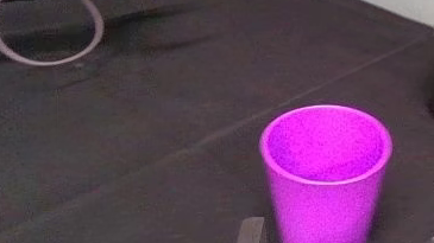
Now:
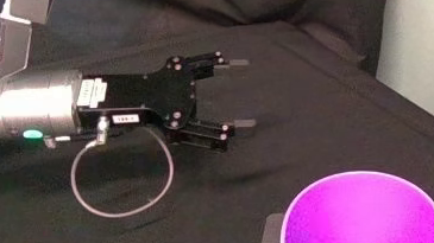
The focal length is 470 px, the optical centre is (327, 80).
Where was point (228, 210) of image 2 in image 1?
[161, 67]
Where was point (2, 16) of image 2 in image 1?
out of view
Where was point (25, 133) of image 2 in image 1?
out of view
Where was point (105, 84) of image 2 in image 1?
out of view
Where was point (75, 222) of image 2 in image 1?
out of view
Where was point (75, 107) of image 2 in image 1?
out of view
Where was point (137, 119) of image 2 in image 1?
out of view
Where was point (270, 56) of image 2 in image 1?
out of view
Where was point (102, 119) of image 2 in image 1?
out of view
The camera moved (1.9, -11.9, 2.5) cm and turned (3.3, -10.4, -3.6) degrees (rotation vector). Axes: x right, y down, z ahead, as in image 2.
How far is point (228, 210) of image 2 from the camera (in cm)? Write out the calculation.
Same point in image 1: (161, 67)
Lens distortion: small
Without the rotation = (161, 67) rotated by (-3.3, 10.4, 3.6) degrees = (252, 87)
Disparity in y = 87 - 210 = -123 px
Pixels from centre = 87 - 80 = 7 px
Depth = (focal length × move down - pixels from centre × move ahead) / disparity = (470 × (-11.9) - 7 × 2.5) / (-123) = (-5593 - 17.5) / (-123) = -5610.5 / (-123) = 45.6 cm
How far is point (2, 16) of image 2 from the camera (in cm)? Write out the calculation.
Same point in image 1: out of view, so can't triangulate
Depth by eye ≈ 31.1 cm
